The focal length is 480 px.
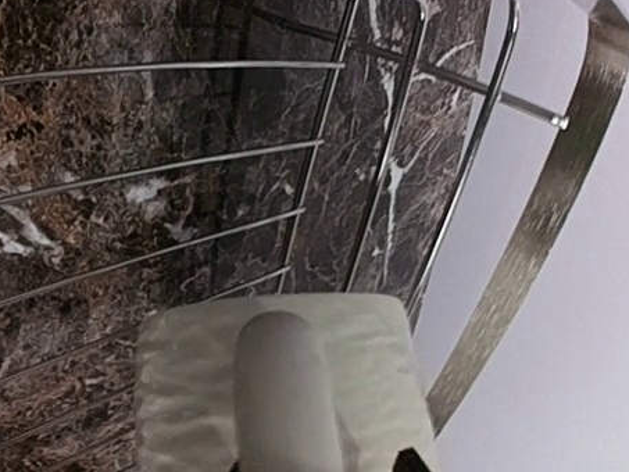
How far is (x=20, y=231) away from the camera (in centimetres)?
13.0

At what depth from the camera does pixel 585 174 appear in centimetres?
12.3

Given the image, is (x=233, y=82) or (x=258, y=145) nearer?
(x=233, y=82)

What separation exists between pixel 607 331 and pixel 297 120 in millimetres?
335

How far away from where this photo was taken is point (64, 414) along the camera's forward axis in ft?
0.601

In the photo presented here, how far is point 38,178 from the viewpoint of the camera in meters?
0.126

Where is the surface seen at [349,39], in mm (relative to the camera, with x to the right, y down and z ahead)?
(15, -84, 192)

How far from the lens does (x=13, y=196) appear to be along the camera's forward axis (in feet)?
0.402

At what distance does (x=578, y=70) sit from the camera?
27.2 centimetres

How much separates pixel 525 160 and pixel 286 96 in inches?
9.21

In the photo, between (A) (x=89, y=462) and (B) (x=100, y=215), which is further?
(A) (x=89, y=462)

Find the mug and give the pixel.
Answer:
(185, 411)

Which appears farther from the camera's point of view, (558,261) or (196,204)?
(558,261)

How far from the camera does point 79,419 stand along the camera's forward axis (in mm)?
192

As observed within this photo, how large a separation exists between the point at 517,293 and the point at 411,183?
169mm

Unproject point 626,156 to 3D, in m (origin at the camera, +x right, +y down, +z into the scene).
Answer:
(0.216, -0.053, 0.278)

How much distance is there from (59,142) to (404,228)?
10.05 inches

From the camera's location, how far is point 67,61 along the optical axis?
0.115 metres
